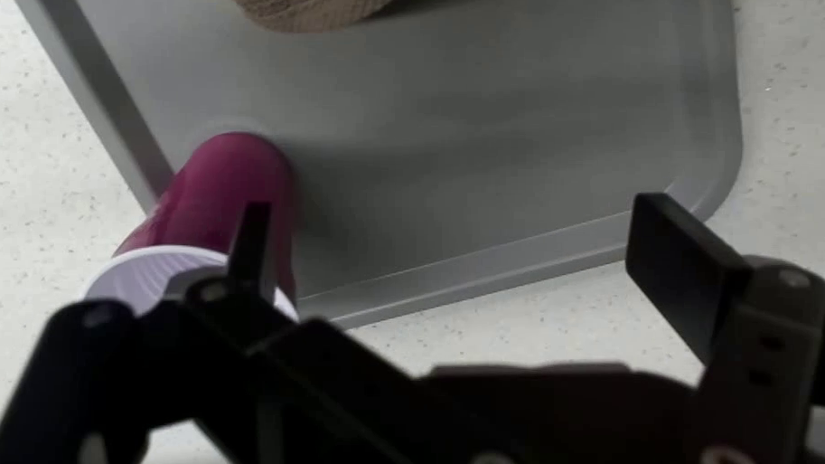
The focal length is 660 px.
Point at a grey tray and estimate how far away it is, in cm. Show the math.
Pixel: (521, 120)
Edge pixels: (64, 79), (737, 79)
Apparent size = 737 − 64 = 673 px
Physical size ≈ 32.7 cm
Distance from the camera = focal length × physical size / apparent size = 660 × 32.7 / 673 = 32.1 cm
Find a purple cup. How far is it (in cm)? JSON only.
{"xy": [223, 193], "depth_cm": 29.0}
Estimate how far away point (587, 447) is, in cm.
8.0
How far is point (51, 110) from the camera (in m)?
0.354
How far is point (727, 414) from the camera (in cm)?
7.6
